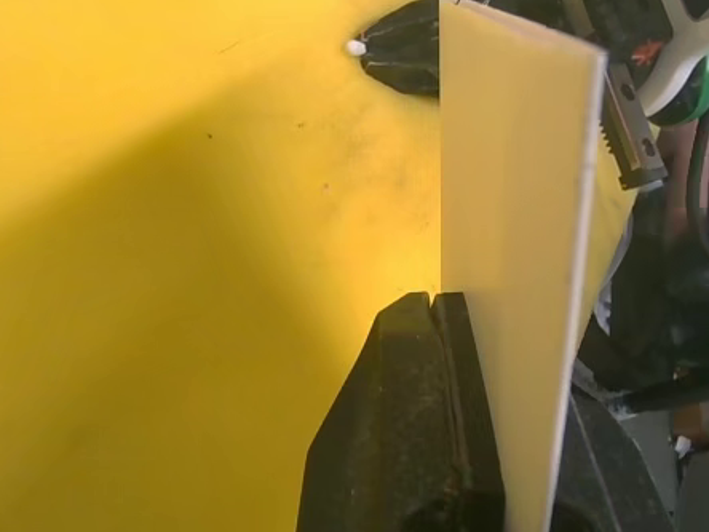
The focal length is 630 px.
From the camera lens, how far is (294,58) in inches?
6.57

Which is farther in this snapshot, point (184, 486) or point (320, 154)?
point (320, 154)

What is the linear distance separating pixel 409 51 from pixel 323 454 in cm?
14.9

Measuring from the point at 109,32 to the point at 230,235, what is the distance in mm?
47

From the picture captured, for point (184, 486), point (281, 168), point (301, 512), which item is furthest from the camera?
point (281, 168)

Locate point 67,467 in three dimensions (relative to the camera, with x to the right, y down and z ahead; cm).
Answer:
(-4.5, 3.1, 10.1)

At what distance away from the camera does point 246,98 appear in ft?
0.491

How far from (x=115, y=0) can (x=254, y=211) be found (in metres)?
0.052

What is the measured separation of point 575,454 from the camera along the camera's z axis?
60 mm

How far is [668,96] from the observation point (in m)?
0.209

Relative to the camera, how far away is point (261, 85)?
0.155 m

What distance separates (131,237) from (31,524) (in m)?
0.050

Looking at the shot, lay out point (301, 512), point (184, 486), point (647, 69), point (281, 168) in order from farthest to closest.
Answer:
point (647, 69) → point (281, 168) → point (184, 486) → point (301, 512)

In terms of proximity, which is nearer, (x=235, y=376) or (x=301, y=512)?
(x=301, y=512)

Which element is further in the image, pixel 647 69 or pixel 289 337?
pixel 647 69

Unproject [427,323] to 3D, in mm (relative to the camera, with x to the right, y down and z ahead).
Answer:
(9, 7, 75)

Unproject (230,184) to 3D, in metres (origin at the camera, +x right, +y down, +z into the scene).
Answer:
(-0.027, -0.018, 0.138)

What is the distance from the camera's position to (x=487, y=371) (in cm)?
6.6

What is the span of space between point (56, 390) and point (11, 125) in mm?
46

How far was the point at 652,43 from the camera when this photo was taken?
0.637 feet

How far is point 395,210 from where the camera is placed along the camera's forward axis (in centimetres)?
17.8

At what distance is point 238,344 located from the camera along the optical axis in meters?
0.128

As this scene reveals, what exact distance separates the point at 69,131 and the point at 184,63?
3.3cm
